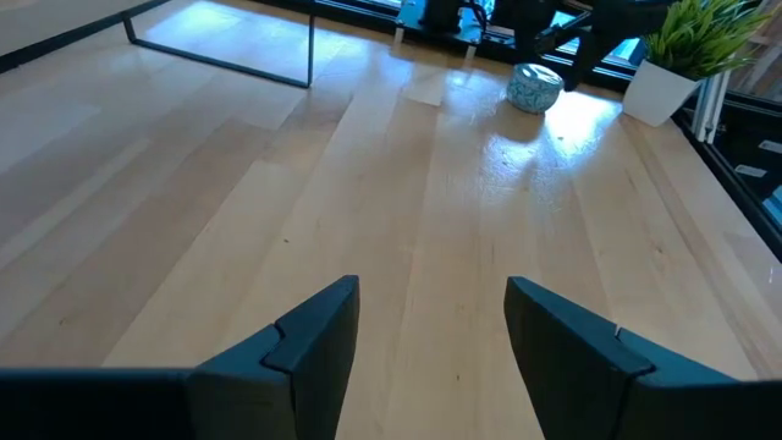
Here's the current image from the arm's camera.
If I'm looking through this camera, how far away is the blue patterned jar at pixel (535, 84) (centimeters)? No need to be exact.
Roughly 46 cm from the viewpoint.
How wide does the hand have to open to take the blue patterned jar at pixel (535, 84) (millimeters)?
roughly 60 mm
